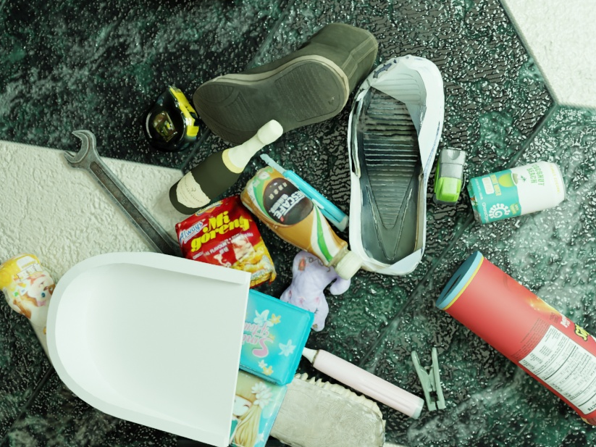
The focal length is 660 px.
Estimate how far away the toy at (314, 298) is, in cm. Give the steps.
Edges: (347, 279), (314, 331)
True size across the line of sight ~ 7.7 cm
Size in pixels = sqrt((347 - 314)**2 + (331 - 279)**2) = 62 px
Depth = focal length * true size / size in pixels = 660 * 7.7 / 62 = 82.0 cm
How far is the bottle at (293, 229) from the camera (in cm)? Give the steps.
Edges: (249, 179), (356, 272)
True size across the line of sight ~ 17.1 cm
Size in pixels = sqrt((356 - 249)**2 + (272 - 179)**2) = 142 px
Depth = focal length * true size / size in pixels = 660 * 17.1 / 142 = 79.5 cm
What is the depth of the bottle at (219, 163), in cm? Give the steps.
Edges: (174, 206), (282, 125)
True size across the line of sight ~ 16.1 cm
Size in pixels = sqrt((282 - 174)**2 + (206 - 125)**2) = 135 px
Depth = focal length * true size / size in pixels = 660 * 16.1 / 135 = 78.7 cm
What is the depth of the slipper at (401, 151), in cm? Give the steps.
Edges: (405, 55), (373, 272)
True size across the line of sight ~ 26.0 cm
Size in pixels = sqrt((405 - 373)**2 + (272 - 55)**2) = 219 px
Depth = focal length * true size / size in pixels = 660 * 26.0 / 219 = 78.4 cm
